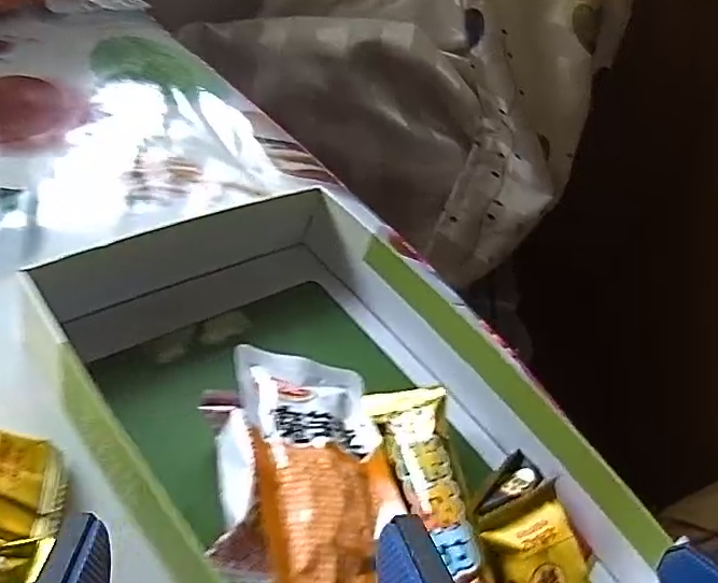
1. What's the z-distance of the surface at 675,373 from the camera? Roughly is fine. Tell me briefly.
89cm, roughly.
2. What's the z-distance of the surface at 698,302 from the camera? Roughly is fine. Tell me briefly.
85cm, roughly.
3. What's the z-distance of the surface at 407,41 from the camera? Roughly is fine. Tell me briefly.
63cm, roughly.
